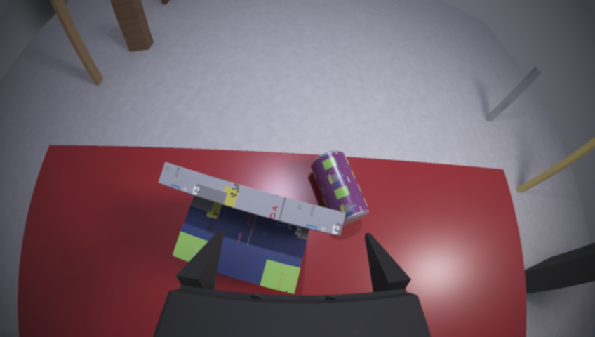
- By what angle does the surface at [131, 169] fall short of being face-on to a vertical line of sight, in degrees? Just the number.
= 0
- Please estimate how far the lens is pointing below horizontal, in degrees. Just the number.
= 63
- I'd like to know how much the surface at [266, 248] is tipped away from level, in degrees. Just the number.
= 0
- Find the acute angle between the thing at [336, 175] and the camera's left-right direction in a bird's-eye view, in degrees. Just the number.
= 71
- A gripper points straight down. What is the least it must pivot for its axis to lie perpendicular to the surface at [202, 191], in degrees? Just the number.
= 13
